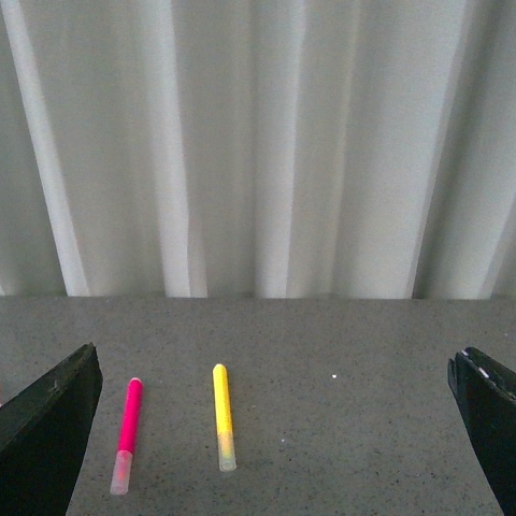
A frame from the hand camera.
Input: From the camera's perspective, should a hand pushing the pink pen near (133, 395) sideways toward the gripper start on its right or left side?
(1) left
(2) right
Output: 1
Input: Rotate the picture so its left edge becomes the top. Is the pink pen near (133, 395) now above or below the yellow marker near (223, 403)?
(1) above
(2) below
Output: 1
